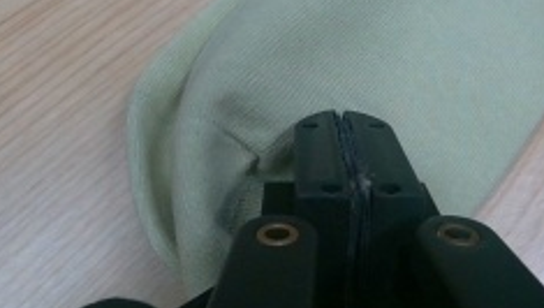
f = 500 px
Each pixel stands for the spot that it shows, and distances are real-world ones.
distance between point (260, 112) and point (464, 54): 4.7 centimetres.
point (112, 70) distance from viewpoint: 12.4 centimetres.
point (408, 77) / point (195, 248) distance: 5.6 centimetres.
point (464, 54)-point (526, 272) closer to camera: Point (526, 272).
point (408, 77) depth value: 10.5 centimetres.
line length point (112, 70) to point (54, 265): 4.7 centimetres.
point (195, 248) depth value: 9.2 centimetres.
